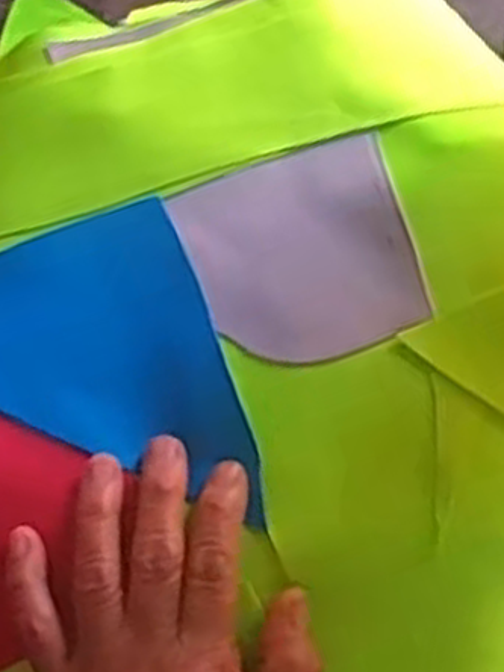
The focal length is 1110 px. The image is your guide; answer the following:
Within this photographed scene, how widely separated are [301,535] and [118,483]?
72mm

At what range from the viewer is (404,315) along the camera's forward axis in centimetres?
44.2

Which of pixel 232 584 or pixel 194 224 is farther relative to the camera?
pixel 194 224

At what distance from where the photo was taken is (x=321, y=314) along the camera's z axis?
0.443 meters

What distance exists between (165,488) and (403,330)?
0.113m

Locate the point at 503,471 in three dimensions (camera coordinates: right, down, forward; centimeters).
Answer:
(9.7, 5.2, 42.9)

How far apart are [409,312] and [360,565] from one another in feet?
0.332

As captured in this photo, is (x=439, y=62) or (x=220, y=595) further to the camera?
(x=439, y=62)

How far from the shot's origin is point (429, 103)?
471mm

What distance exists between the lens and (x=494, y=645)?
0.427 meters

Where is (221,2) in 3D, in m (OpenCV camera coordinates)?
(-0.014, -0.149, 0.505)

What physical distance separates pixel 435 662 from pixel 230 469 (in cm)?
10.7

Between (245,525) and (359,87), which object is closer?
(245,525)

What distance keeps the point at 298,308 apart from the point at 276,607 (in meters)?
0.118

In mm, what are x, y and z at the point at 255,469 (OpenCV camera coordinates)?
(1, 52, 428)

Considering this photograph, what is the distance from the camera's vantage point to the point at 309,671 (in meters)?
0.405

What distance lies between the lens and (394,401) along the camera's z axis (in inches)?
17.07

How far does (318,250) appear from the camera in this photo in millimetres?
450

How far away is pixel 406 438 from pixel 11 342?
164 mm

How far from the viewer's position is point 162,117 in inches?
18.61

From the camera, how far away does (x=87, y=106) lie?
1.568 feet
